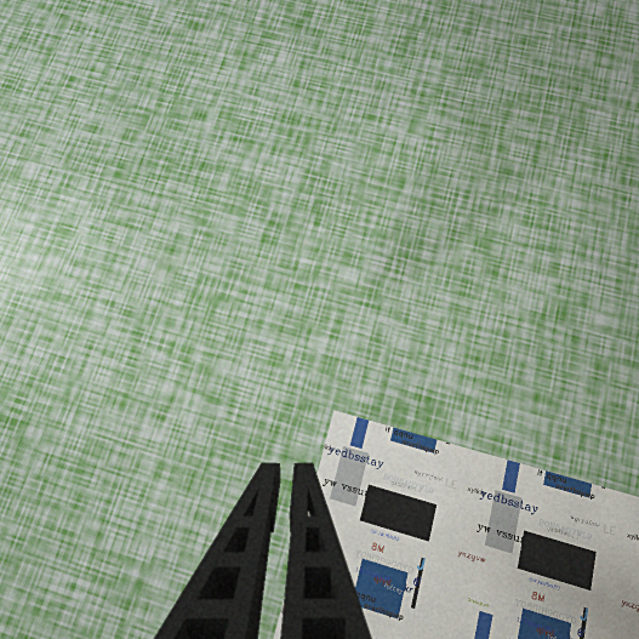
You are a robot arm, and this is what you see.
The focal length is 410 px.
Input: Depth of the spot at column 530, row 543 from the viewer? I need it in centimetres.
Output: 15.5 centimetres
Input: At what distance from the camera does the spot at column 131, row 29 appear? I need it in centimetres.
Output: 20.4 centimetres
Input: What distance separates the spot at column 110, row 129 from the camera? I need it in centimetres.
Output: 19.3 centimetres
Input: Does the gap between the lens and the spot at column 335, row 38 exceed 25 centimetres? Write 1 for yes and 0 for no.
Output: 0
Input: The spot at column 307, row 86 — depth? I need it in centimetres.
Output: 19.6 centimetres
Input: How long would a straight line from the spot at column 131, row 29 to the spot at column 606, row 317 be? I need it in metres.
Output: 0.259 metres
